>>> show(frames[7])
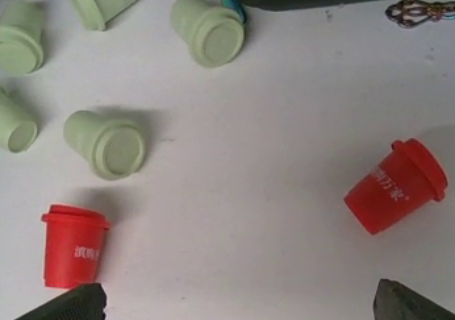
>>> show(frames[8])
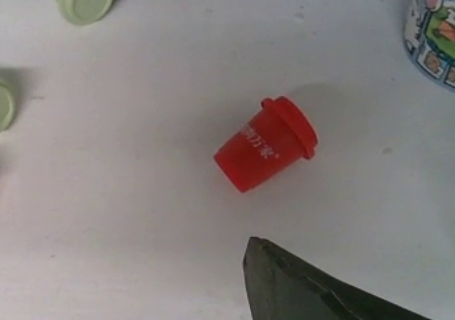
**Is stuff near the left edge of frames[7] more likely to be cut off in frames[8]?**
Yes.

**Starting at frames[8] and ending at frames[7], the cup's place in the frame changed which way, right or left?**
Right.

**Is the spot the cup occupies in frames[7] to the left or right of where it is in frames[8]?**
Right.

